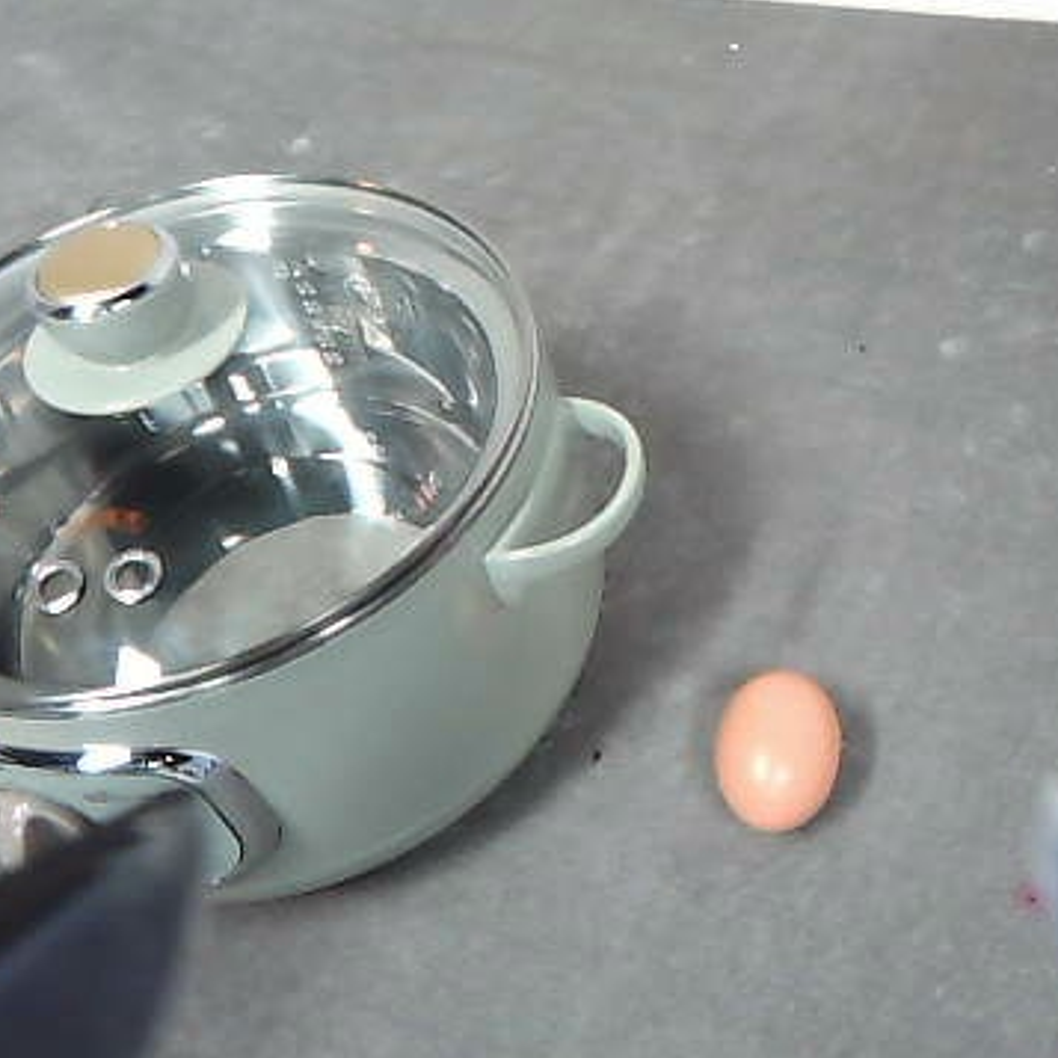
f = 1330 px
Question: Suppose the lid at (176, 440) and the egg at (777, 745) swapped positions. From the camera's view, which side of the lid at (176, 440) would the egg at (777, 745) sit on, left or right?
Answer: left

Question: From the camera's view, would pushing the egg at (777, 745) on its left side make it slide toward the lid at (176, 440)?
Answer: no

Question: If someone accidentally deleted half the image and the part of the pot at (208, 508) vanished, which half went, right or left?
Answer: left

